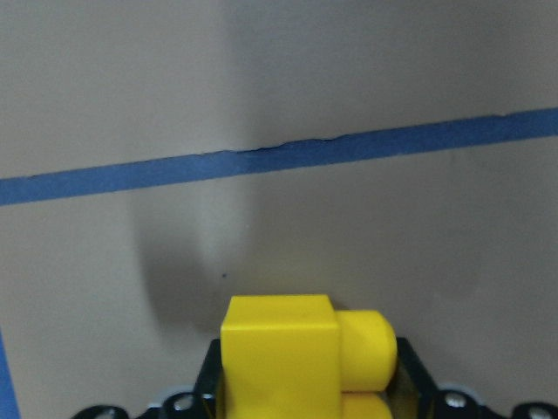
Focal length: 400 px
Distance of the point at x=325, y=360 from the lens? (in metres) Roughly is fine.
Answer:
approximately 0.13 m
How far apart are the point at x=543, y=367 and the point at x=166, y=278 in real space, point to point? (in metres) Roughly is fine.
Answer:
approximately 0.15 m
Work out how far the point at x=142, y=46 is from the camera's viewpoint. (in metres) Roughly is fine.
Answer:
approximately 0.15 m
